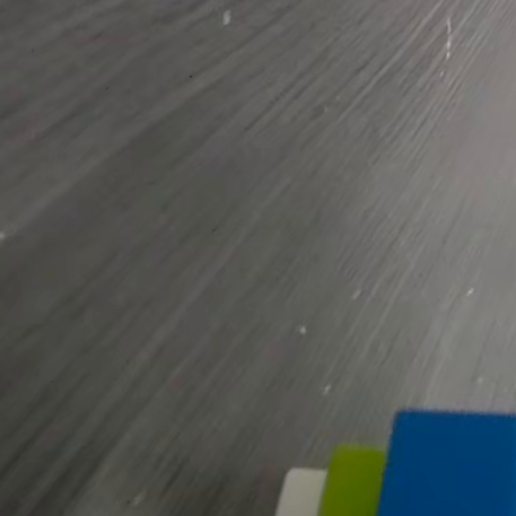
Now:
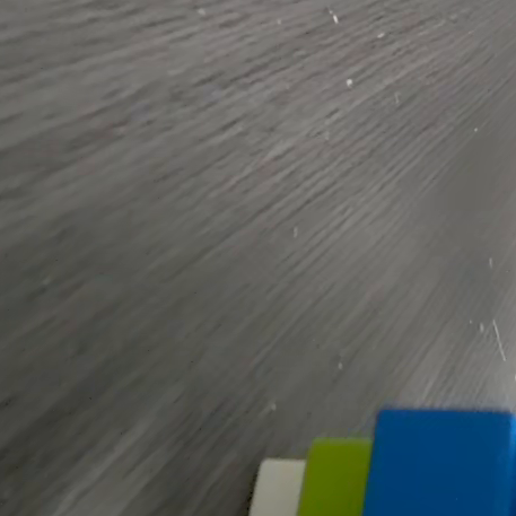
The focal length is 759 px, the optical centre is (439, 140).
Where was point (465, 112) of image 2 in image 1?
[455, 279]
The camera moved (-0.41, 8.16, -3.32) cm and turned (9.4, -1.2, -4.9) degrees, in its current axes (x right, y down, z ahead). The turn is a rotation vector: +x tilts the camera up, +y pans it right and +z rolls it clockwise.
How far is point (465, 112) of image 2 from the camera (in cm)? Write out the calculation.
In image 1: (455, 279)
Lens distortion: small, but non-square pixels can throw off triangulation
Depth: about 24.3 cm
